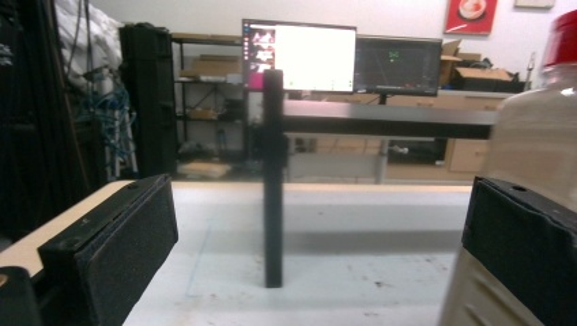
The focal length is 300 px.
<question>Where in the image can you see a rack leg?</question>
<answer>(272, 177)</answer>
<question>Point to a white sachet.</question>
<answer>Not in this picture</answer>
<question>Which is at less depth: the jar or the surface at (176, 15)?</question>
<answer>The jar</answer>
